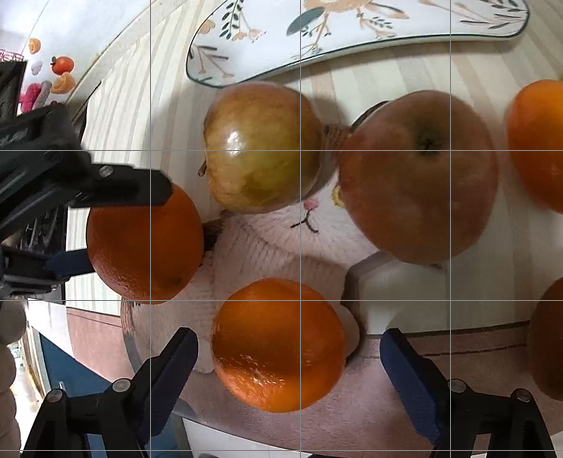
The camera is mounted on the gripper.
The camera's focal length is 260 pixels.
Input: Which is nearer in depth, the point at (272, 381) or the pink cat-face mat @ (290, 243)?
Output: The point at (272, 381)
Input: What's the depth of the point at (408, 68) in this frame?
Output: 123 millimetres
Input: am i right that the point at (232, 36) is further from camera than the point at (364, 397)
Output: Yes
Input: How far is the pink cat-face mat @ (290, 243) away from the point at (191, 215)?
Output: 59 millimetres
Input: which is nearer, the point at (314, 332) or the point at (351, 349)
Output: The point at (314, 332)
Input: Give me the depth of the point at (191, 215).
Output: 145 millimetres
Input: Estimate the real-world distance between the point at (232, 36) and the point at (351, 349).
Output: 256 millimetres
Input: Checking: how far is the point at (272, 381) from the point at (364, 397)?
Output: 57 millimetres
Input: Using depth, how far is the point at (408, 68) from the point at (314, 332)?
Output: 153 millimetres
